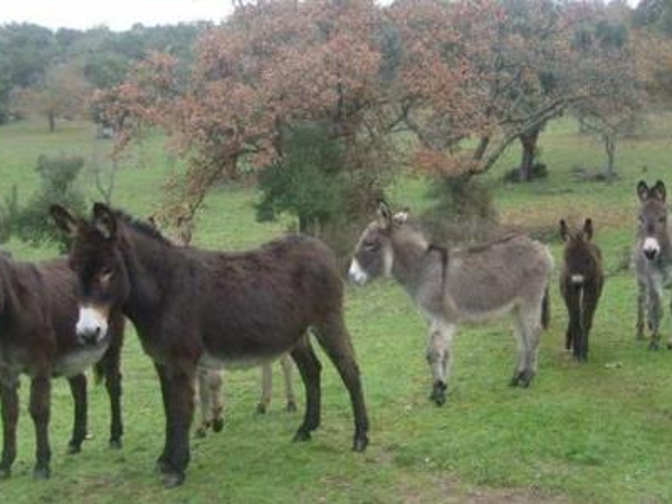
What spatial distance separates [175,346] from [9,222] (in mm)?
17747

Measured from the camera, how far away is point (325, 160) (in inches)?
829

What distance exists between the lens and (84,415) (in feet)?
28.3

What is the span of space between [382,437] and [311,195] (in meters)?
11.9

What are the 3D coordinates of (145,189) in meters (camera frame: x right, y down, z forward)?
(-8.10, -2.69, 39.75)

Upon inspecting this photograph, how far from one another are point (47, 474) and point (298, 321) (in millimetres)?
2398

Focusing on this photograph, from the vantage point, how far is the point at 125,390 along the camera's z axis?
454 inches

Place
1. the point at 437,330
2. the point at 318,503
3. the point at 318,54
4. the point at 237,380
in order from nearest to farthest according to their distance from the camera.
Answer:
the point at 318,503 → the point at 437,330 → the point at 237,380 → the point at 318,54

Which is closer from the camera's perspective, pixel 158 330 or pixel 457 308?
pixel 158 330

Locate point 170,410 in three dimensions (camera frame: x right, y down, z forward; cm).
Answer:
(-129, 125, 730)

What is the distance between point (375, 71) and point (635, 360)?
40.1ft

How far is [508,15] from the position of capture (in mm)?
26140

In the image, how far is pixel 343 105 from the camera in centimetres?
2232

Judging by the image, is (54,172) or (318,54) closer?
(318,54)

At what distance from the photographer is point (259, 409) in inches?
376

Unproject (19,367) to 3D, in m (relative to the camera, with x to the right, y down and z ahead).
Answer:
(-2.56, 0.93, 7.63)

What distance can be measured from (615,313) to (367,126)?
10439 millimetres

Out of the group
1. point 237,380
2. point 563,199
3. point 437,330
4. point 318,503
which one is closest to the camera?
point 318,503

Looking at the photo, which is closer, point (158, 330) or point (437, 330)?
point (158, 330)

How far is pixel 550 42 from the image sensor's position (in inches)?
1006

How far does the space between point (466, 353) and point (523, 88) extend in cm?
1580

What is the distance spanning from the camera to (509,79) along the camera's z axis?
2510 cm

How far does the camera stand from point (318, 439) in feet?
27.6
